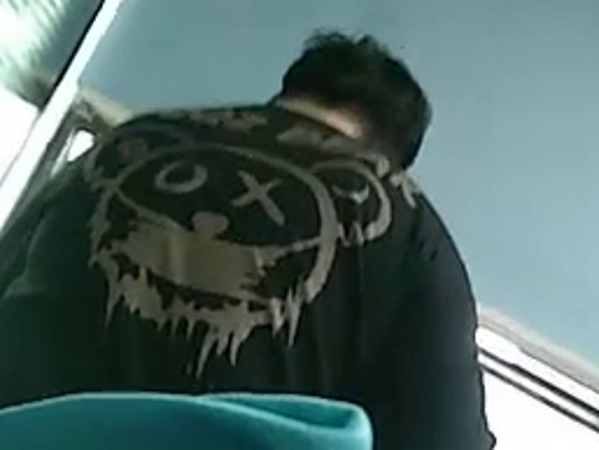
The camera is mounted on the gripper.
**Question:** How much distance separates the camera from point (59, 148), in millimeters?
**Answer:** 2293 millimeters

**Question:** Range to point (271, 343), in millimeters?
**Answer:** 877 millimeters

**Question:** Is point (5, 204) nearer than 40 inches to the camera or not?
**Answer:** no

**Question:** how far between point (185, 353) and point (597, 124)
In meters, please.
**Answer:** 1.655 meters

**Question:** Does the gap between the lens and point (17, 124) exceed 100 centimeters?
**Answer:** yes

